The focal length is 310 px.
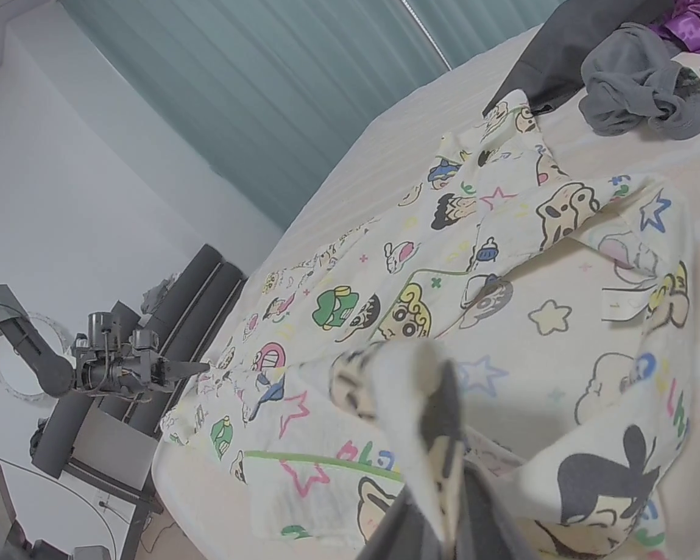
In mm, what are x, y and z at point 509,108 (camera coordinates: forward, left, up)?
(290, -162, 192)

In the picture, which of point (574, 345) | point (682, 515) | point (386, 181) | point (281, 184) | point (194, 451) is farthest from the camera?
point (281, 184)

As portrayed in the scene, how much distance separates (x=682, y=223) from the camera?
89 mm

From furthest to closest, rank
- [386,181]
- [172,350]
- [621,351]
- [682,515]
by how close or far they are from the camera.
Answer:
[172,350]
[386,181]
[621,351]
[682,515]

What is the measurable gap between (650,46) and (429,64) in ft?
4.462

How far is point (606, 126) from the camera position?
19.1 cm

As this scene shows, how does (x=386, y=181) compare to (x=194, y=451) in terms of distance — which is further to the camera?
(x=386, y=181)

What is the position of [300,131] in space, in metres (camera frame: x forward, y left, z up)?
(1.849, 0.323, 0.878)

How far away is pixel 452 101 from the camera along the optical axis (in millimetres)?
632

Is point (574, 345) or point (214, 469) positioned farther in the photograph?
point (214, 469)

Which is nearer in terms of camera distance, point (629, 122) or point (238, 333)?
point (629, 122)

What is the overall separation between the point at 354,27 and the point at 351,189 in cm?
116.1

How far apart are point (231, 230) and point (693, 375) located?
2444 mm

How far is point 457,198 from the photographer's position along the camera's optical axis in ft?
0.927

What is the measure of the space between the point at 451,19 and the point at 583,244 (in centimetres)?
145.8

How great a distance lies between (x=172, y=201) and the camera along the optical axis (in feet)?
6.573

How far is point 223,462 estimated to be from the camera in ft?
0.907

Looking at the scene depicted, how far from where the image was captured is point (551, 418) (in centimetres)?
10.8

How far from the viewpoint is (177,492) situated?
0.345 metres

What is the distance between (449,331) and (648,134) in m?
0.227

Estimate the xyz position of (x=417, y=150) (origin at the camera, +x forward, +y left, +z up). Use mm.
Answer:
(532, -110, 232)

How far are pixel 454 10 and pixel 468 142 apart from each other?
1234mm

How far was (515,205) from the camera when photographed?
0.184 meters
